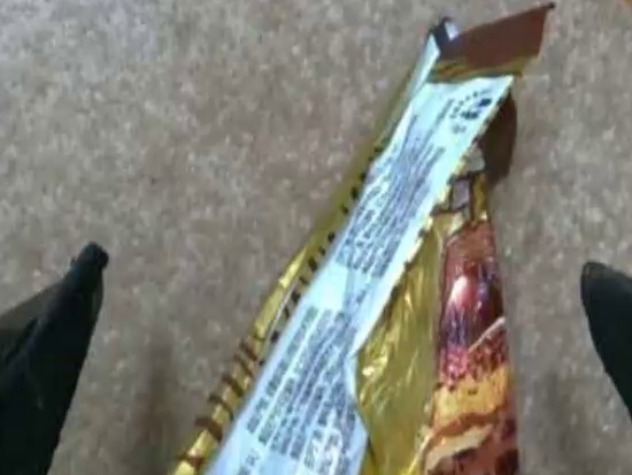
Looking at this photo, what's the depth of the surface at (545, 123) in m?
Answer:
0.192 meters.
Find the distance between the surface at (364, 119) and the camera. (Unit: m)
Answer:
0.184 meters.
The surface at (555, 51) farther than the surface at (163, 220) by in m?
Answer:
0.043 meters.
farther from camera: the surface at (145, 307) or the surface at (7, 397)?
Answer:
The surface at (145, 307).
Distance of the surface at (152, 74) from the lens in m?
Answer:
0.180 meters.
